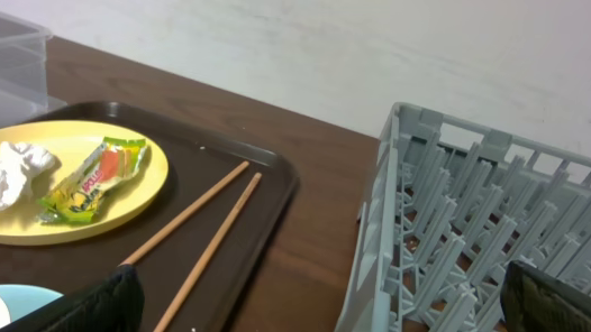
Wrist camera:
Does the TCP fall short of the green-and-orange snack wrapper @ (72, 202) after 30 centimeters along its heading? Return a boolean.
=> false
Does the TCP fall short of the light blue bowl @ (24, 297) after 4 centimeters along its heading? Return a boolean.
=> true
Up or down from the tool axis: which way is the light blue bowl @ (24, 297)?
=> In the gripper frame, the vertical direction toward the light blue bowl @ (24, 297) is down.
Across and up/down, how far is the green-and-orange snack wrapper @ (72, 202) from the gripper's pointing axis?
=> To center the green-and-orange snack wrapper @ (72, 202) on the tool axis, the gripper moves 21.2 centimeters left and 9.1 centimeters down.
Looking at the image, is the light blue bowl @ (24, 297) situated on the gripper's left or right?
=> To grasp the light blue bowl @ (24, 297), the jaws have to slide left.
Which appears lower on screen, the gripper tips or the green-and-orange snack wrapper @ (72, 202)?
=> In the shot, the gripper tips appear lower than the green-and-orange snack wrapper @ (72, 202).
